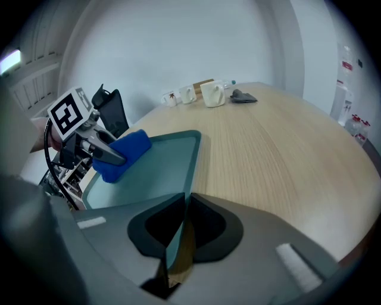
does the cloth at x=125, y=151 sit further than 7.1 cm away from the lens yes
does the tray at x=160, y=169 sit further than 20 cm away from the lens no
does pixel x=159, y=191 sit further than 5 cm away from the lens yes
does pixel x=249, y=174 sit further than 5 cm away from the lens yes
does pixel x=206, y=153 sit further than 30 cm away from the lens no
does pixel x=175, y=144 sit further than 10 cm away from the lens yes
